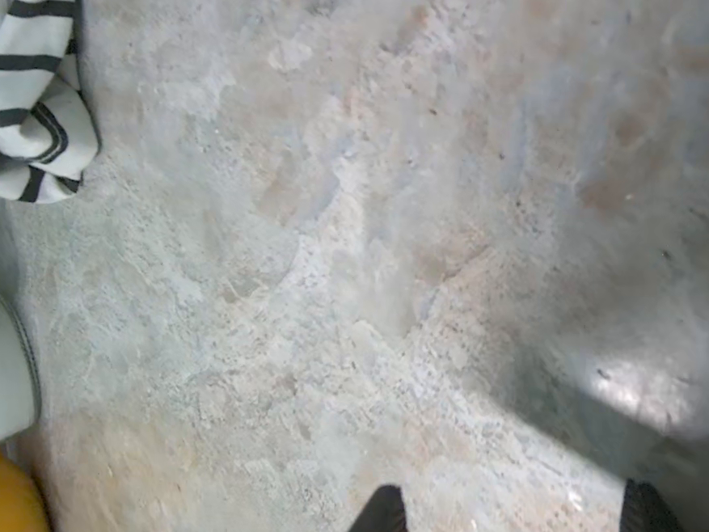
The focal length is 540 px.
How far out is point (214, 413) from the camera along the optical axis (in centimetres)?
21.5

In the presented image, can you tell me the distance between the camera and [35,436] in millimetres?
419

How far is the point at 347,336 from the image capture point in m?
0.146

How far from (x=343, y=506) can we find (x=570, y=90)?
12.7 centimetres

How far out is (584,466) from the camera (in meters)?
0.097

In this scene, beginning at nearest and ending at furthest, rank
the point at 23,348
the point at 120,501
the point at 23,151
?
1. the point at 23,151
2. the point at 120,501
3. the point at 23,348

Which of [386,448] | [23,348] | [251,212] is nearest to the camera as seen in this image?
[386,448]

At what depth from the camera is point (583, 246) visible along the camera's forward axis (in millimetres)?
86

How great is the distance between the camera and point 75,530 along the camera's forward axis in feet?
1.308

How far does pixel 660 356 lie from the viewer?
0.080m

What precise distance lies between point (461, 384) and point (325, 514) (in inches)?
3.01

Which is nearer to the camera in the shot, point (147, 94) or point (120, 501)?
point (147, 94)

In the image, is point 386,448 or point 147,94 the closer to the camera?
point 386,448

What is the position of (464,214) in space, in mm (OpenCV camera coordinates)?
(22, -9, 106)

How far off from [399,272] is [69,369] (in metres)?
0.260

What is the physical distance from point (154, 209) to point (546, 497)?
0.532 feet

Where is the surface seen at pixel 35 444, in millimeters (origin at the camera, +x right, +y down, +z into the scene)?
(-186, 100, 423)

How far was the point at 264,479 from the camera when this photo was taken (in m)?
0.198

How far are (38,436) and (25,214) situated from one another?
0.485 feet

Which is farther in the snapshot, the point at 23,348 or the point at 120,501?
the point at 23,348

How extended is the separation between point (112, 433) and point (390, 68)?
24.8 centimetres

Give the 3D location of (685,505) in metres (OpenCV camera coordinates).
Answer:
(0.054, 0.037, 0.083)

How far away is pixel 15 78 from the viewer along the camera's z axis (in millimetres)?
218
